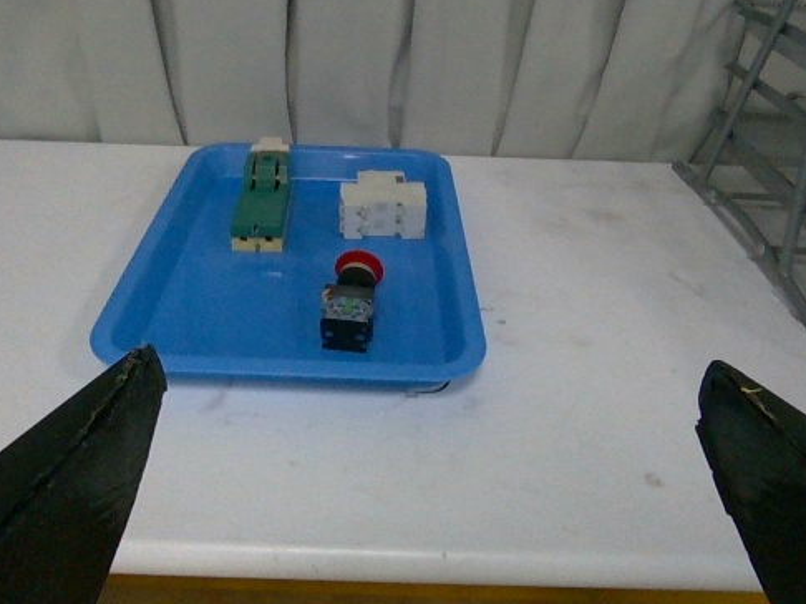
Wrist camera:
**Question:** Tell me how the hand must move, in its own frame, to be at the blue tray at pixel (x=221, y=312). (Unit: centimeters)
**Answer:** left: 11.3 cm; down: 24.6 cm; forward: 32.1 cm

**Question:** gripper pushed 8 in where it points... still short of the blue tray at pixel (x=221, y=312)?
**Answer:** yes

